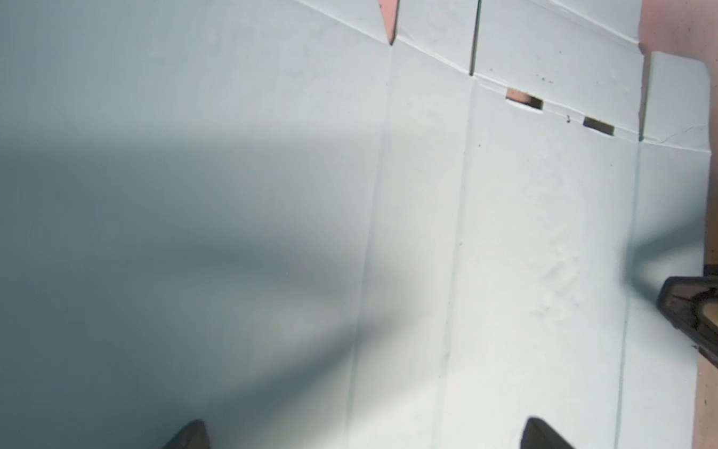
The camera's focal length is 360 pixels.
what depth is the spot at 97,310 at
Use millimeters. 89 mm
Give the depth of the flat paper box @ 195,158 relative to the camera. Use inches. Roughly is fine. 4 in
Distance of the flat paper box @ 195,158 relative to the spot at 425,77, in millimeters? 86 mm
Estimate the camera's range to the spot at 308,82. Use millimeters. 115 mm
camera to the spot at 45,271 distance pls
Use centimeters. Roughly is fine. 8 cm
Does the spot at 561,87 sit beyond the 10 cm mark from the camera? Yes
